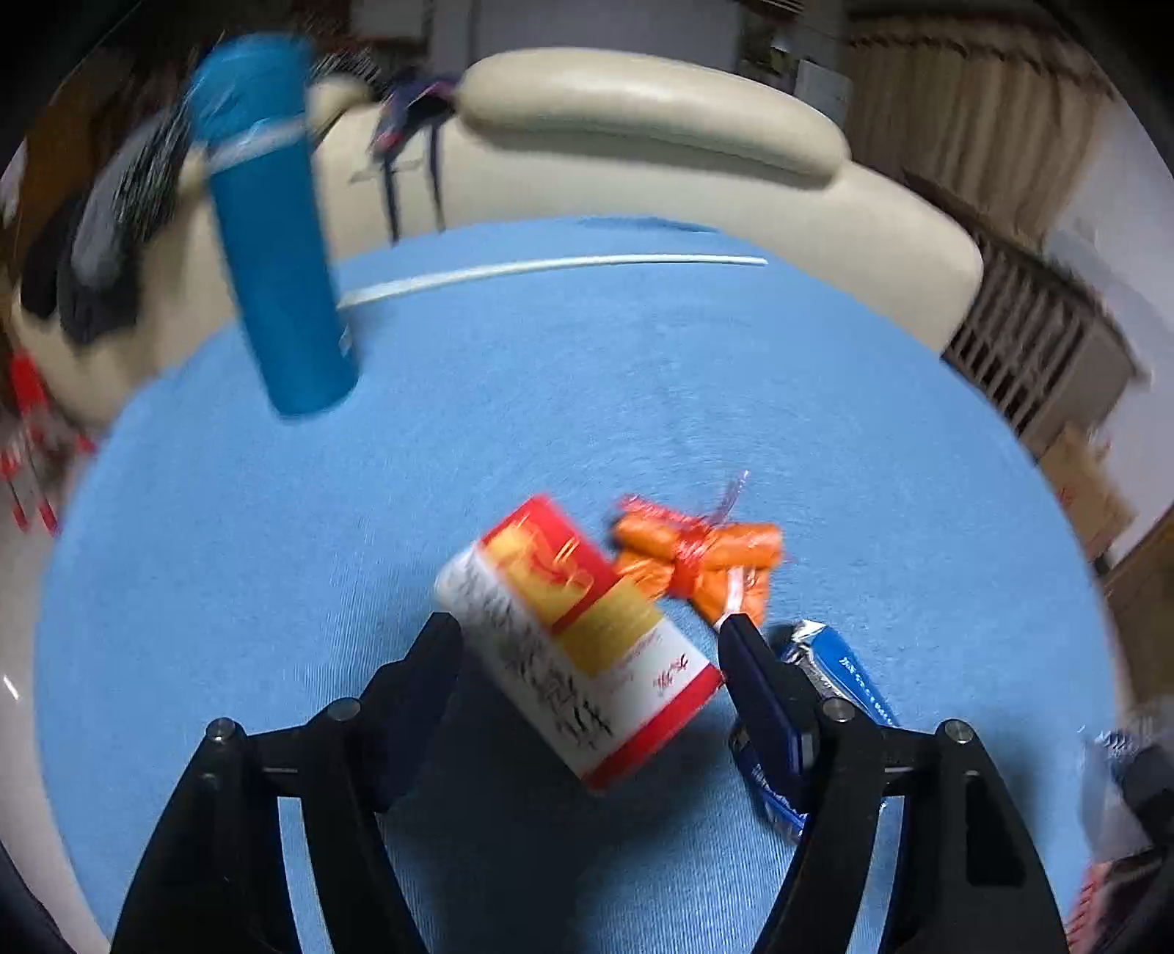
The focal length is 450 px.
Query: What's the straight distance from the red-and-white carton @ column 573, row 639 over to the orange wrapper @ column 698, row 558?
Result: about 6.6 cm
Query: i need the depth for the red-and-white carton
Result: about 12.6 cm
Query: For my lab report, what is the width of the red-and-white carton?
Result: about 5.0 cm
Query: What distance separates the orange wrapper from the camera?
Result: about 16.9 cm
